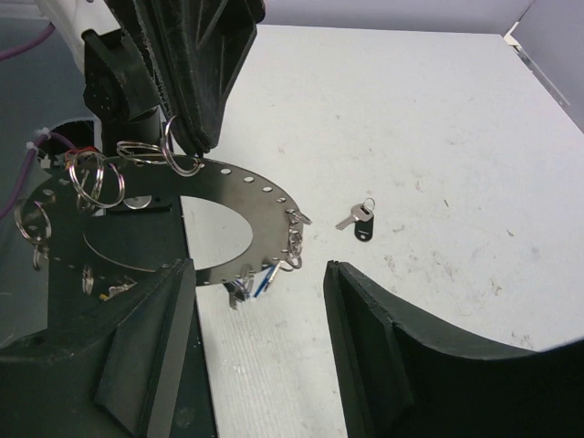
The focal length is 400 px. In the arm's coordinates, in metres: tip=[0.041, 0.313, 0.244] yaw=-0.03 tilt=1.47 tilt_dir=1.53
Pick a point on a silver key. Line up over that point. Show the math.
Silver key: pixel (361, 213)
Where the gripper would land: (214, 392)
Error right in the image ≈ 0.165 m
Error up in the image ≈ 0.210 m
Image right, in the arm's axes = (cos(yaw), sin(yaw)) = (cos(-0.03), sin(-0.03)) = (1.000, -0.030)
Image up, in the arm's axes = (-sin(yaw), cos(yaw)) = (0.030, 1.000)
Move = error right × image right + error up × image up = 0.165 × (1.000, -0.030) + 0.210 × (0.030, 1.000) = (0.171, 0.205) m
New position = tip + move = (0.041, 0.313) + (0.171, 0.205) = (0.212, 0.518) m
Distance to move = √(0.171² + 0.205²) = 0.267 m
Lined up before the move (within 0.02 m)? 0.267 ≥ 0.02, so no
